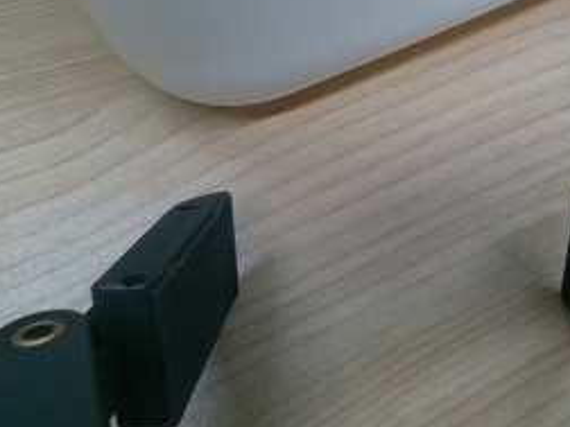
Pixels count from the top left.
Operator: farther from camera: pixel x=168, y=272 or pixel x=324, y=32? Tell me briefly.
Robot: That would be pixel x=324, y=32.
Operator: Which is nearest the camera out of pixel x=170, y=288 and pixel x=186, y=5? Tell me briefly.
Robot: Pixel x=170, y=288 is nearer the lens.
Operator: What is the distance between the camera and pixel x=503, y=132? No need to be exact. Tell me briefly.
Robot: Close to 120 millimeters.
Operator: Who's farther from the camera here, pixel x=437, y=46 or pixel x=173, y=396? Tell me briefly.
Robot: pixel x=437, y=46
